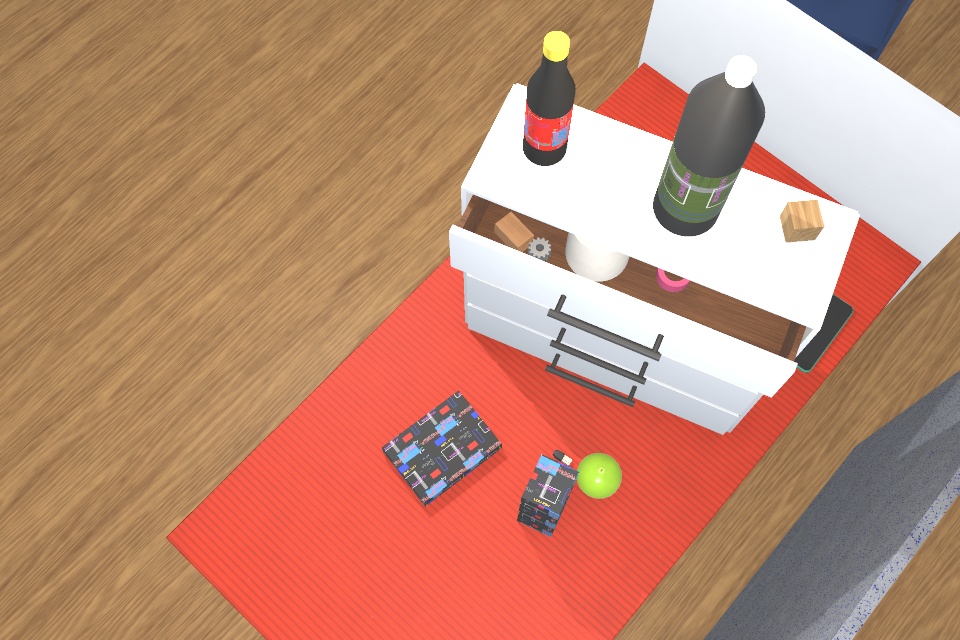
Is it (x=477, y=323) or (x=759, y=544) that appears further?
(x=759, y=544)

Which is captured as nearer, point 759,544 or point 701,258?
point 701,258

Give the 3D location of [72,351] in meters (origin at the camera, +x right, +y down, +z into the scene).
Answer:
(-1.092, 0.084, 2.738)

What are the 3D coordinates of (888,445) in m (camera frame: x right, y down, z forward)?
(0.867, 0.266, 2.167)

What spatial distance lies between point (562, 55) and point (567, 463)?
2.549 feet

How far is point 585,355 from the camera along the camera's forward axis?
5.254ft

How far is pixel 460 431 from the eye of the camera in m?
1.726

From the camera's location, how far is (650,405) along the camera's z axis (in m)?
1.772

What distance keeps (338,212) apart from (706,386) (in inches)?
61.50

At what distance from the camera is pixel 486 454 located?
1.711m

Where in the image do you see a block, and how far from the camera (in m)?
[801, 221], 1.304 m

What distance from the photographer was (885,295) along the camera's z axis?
72.80 inches

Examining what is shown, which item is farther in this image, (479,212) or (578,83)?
(578,83)

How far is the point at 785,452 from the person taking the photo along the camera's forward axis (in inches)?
103.95

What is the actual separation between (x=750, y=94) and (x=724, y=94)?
0.093 feet

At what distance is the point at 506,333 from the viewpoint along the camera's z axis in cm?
175.4

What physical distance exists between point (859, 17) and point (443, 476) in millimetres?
1503

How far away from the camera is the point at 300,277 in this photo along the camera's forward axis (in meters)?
2.818
